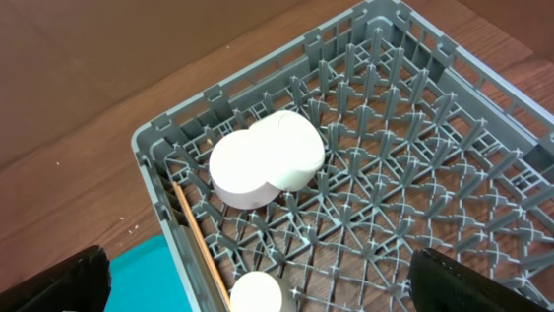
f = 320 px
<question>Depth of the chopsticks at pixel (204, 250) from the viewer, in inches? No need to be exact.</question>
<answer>18 in</answer>
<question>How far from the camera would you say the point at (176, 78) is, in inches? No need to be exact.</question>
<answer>26 in</answer>
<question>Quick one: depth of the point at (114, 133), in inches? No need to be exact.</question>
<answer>25 in</answer>
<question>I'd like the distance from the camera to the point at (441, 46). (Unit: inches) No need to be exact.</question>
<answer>19 in</answer>
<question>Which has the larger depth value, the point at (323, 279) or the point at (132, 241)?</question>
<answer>the point at (132, 241)</answer>
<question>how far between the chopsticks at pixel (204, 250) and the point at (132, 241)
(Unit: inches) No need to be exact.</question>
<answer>6 in</answer>
